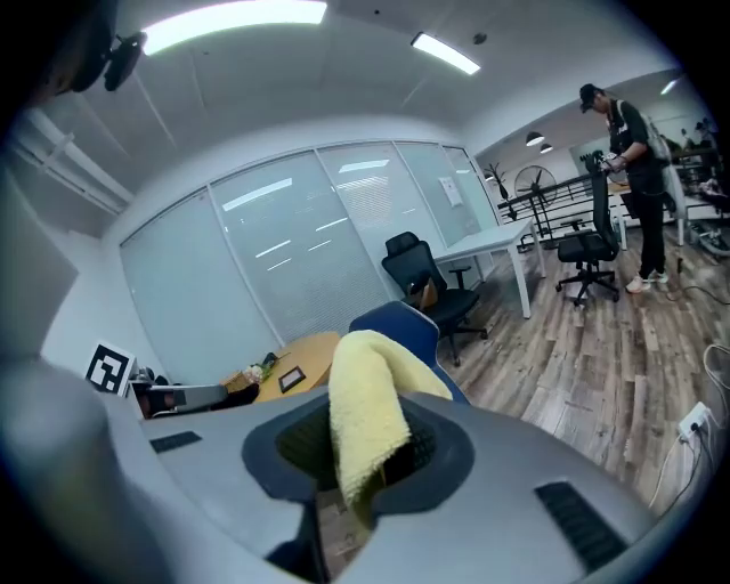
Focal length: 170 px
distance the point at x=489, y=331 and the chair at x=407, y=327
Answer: ~110.7 cm
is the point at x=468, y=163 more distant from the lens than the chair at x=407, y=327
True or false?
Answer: true
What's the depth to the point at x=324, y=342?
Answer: ~92.1 cm
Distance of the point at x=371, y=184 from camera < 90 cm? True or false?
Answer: false
